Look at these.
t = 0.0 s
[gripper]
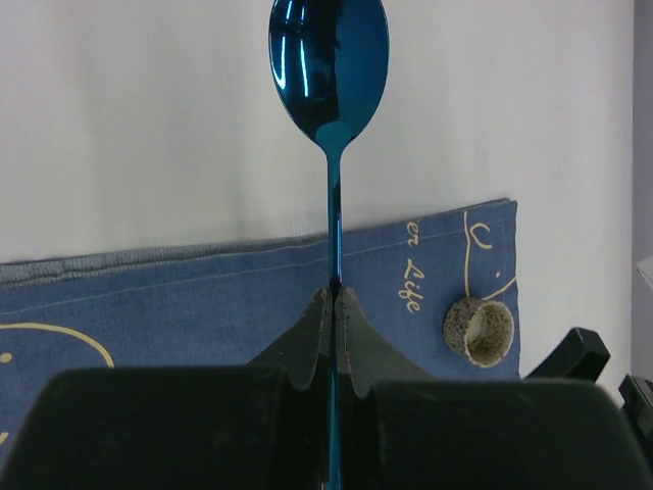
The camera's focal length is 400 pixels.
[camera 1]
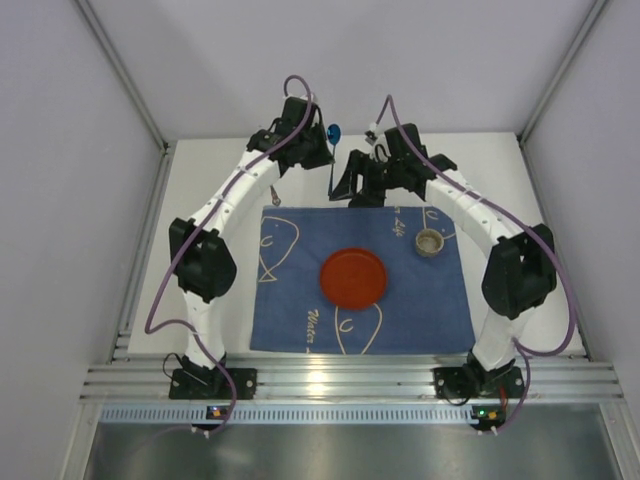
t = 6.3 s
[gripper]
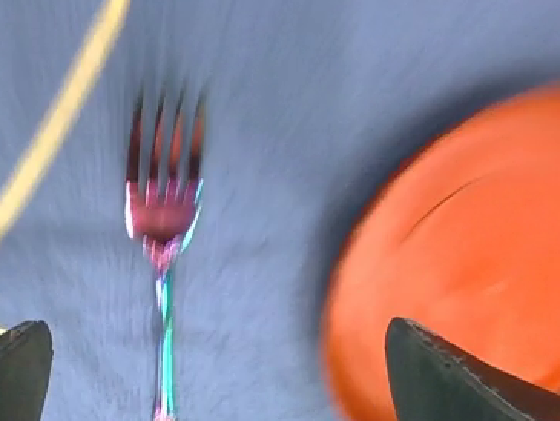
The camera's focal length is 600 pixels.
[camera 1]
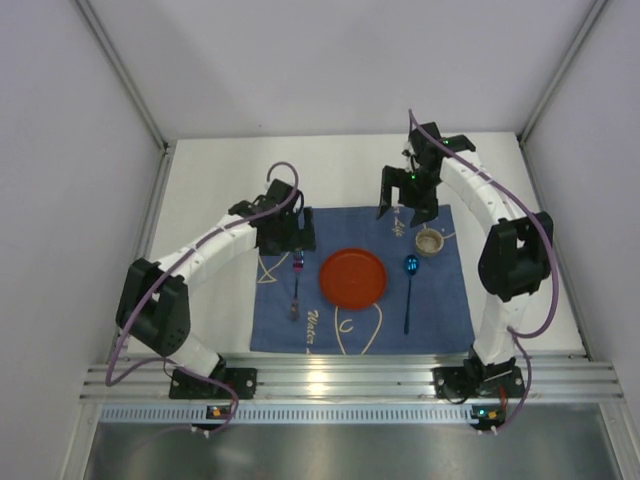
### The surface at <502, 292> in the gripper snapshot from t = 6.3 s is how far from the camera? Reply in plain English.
Seen from the camera, the surface at <502, 292> in the gripper snapshot from t = 6.3 s lies at a depth of 27.1 centimetres.

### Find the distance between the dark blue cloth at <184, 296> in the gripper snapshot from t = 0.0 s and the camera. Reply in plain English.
As far as I can tell, the dark blue cloth at <184, 296> in the gripper snapshot from t = 0.0 s is 32.1 centimetres from the camera.

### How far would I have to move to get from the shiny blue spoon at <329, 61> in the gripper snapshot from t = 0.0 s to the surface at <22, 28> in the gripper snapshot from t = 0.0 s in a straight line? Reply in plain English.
Straight-line distance, the shiny blue spoon at <329, 61> in the gripper snapshot from t = 0.0 s to the surface at <22, 28> in the gripper snapshot from t = 0.0 s: 26.6 centimetres.

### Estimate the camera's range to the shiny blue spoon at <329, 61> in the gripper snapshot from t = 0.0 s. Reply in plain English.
Seen from the camera, the shiny blue spoon at <329, 61> in the gripper snapshot from t = 0.0 s lies at a depth of 12.1 centimetres.

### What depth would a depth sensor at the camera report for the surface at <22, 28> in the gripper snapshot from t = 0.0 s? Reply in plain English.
Looking through the camera, the surface at <22, 28> in the gripper snapshot from t = 0.0 s is about 26.5 centimetres away.

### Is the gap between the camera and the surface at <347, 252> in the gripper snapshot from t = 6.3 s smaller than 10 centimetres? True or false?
False.

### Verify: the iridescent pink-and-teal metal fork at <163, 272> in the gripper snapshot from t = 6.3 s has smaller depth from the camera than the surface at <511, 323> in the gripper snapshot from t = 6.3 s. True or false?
True.

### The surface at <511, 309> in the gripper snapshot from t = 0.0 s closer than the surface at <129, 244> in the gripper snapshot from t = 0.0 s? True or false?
False.

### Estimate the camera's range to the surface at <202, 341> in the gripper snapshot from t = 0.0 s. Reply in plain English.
Measured from the camera, the surface at <202, 341> in the gripper snapshot from t = 0.0 s is 32.9 centimetres away.

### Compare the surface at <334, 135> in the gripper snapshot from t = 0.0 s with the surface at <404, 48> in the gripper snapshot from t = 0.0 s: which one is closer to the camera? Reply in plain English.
From the camera's viewpoint, the closer of the surface at <334, 135> in the gripper snapshot from t = 0.0 s and the surface at <404, 48> in the gripper snapshot from t = 0.0 s is the surface at <334, 135> in the gripper snapshot from t = 0.0 s.

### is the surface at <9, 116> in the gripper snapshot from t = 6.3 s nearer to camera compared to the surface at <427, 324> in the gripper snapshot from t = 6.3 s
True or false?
True.

